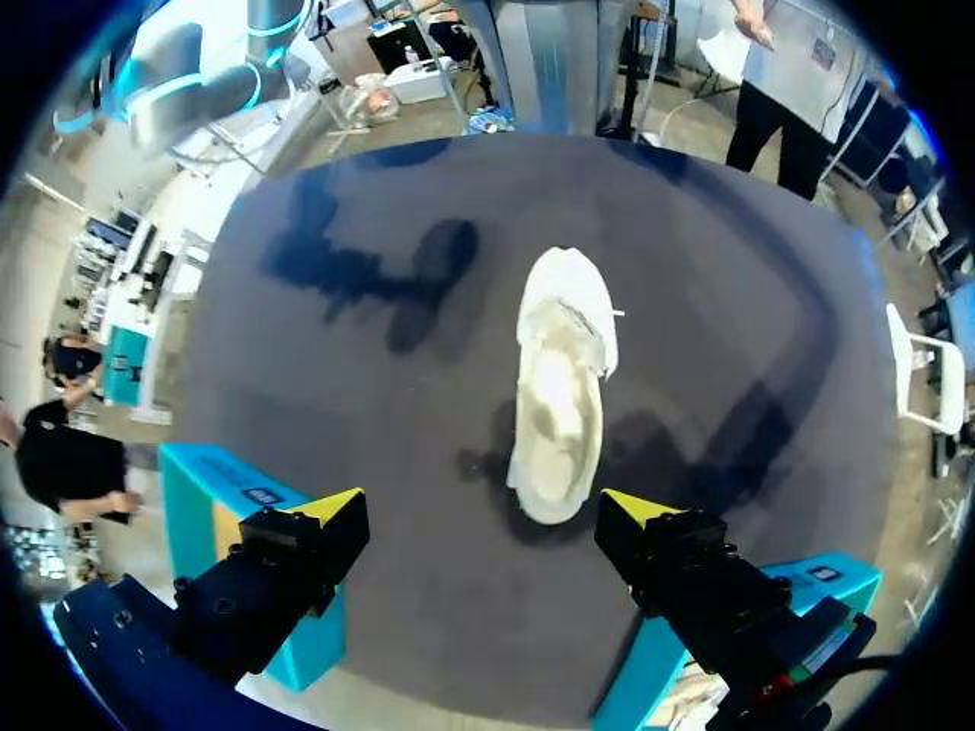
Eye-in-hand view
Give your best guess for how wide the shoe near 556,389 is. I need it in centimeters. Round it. 7 centimeters
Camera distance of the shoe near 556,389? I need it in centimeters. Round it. 26 centimeters
